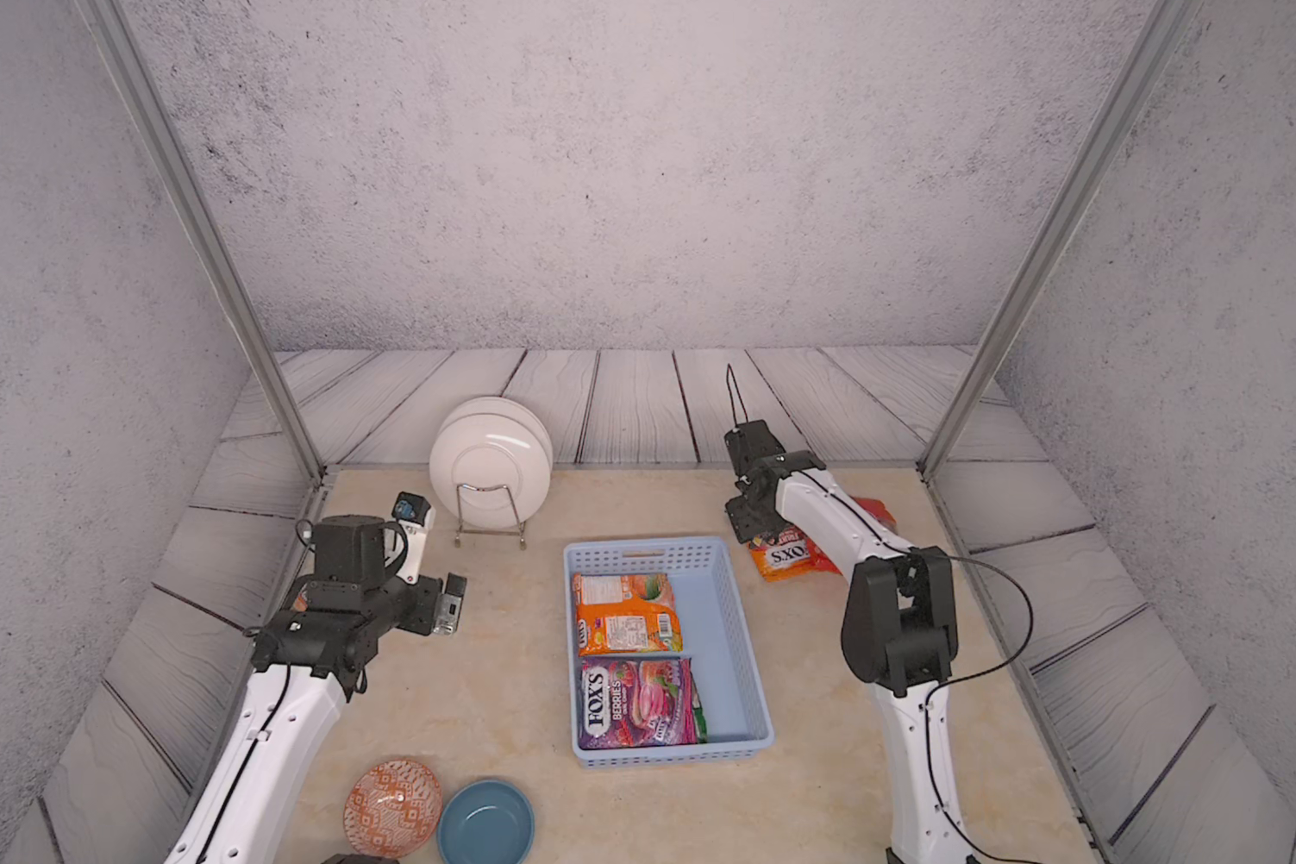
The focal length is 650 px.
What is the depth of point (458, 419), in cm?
103.8
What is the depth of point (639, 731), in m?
0.84
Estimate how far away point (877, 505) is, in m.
1.11
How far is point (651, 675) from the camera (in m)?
0.88
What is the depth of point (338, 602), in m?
0.58
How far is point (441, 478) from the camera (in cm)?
106.8
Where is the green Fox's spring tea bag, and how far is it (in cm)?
(698, 716), 88.2 cm
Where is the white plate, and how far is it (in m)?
(490, 459), 1.032 m
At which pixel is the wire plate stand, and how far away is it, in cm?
(521, 534), 110.4 cm
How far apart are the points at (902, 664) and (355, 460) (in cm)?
102.5
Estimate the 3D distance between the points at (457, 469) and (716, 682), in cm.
51.4
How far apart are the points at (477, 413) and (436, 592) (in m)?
0.43
